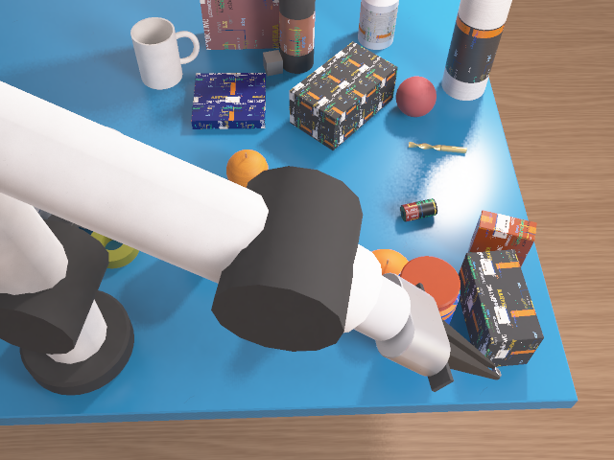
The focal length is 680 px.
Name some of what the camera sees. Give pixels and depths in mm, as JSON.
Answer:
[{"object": "box", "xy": [342, 95], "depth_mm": 1072}, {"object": "mug", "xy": [161, 56], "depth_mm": 1122}]

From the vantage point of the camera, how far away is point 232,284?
0.503 metres

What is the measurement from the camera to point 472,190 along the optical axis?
105.9 cm

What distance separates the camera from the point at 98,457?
1668 mm

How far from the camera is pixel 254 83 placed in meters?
1.160

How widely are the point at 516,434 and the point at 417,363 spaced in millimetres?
1237

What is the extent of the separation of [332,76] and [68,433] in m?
1.161

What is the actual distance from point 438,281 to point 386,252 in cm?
12.9

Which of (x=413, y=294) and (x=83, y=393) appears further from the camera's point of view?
(x=83, y=393)

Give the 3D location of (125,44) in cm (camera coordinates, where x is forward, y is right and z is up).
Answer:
(124.5, -33.3, 34.0)

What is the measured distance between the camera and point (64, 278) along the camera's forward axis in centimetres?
73.5

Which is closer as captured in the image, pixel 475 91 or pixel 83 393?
pixel 83 393

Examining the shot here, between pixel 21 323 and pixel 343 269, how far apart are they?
390 mm

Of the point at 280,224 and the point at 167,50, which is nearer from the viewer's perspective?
the point at 280,224

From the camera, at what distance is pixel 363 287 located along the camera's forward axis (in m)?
0.563

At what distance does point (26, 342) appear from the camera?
0.765 metres

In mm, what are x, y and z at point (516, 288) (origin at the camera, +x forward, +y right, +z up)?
(866, 267, -75)

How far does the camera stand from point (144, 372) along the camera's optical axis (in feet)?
2.881
